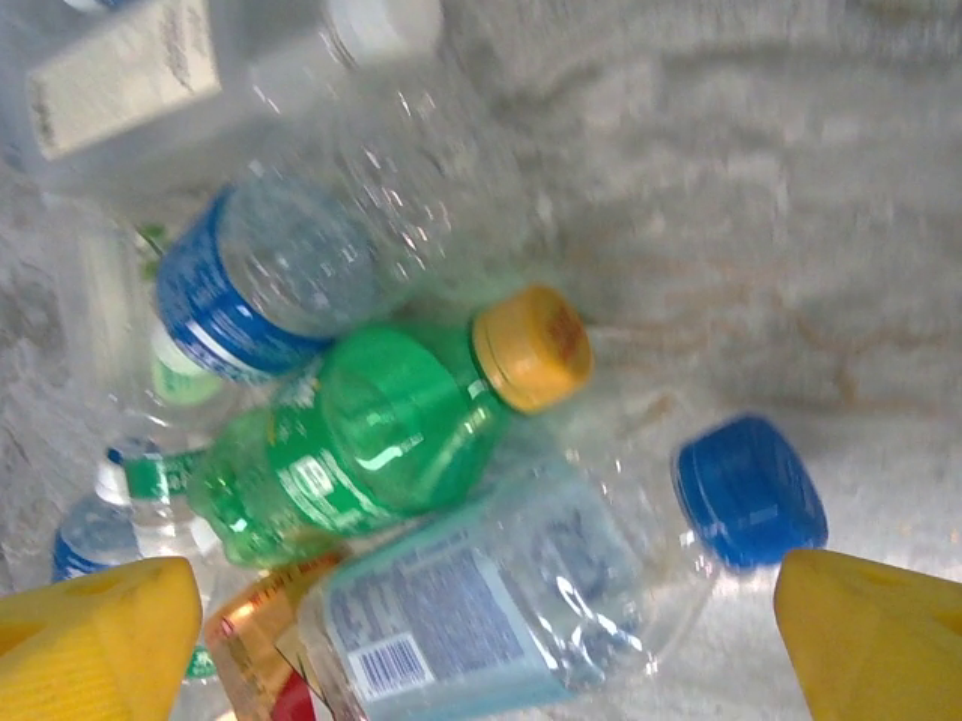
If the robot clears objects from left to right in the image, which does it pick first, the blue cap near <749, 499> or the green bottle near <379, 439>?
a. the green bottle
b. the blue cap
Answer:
a
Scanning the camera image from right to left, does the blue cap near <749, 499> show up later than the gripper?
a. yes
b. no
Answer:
b
